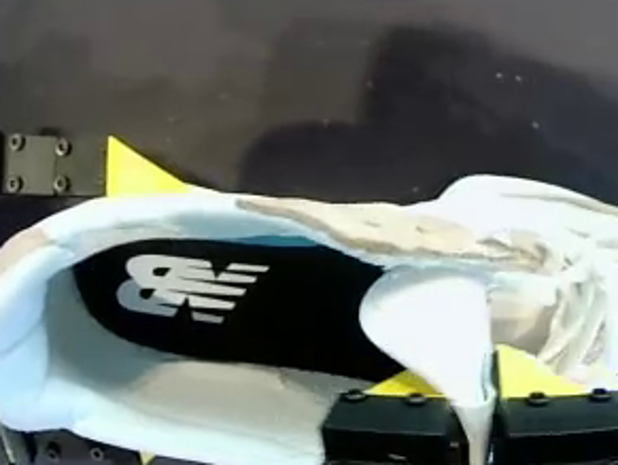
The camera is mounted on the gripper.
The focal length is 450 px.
which of pixel <455, 115> and the smooth black insole at pixel <228, 294> does the camera see from farther away -> Pixel <455, 115>.
Pixel <270, 81> farther than pixel <126, 349> by? -> 1.2 in.
Which of pixel <538, 412> or pixel <190, 28> is the shorter distance from the camera? -> Pixel <538, 412>.
What's the camera depth reading for pixel <389, 175>? -> 8.0 in.
How much distance separates the camera from pixel <132, 102>? -> 7.7 in.
How far would I have to move to get from pixel <538, 412> to the smooth black insole at pixel <228, 294> in a straight line? -> 4.7 in.
